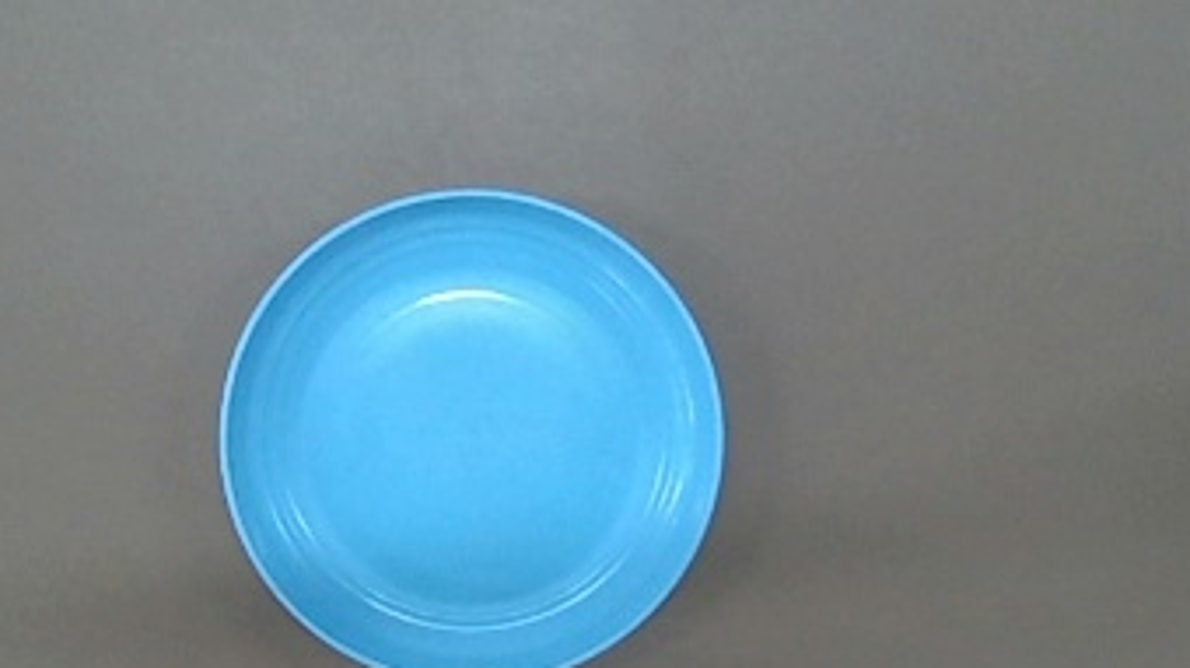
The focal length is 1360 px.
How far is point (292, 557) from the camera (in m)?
0.55
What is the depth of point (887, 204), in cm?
54.2
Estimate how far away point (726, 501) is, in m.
0.56
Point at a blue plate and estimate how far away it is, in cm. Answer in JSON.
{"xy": [470, 438], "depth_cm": 55.0}
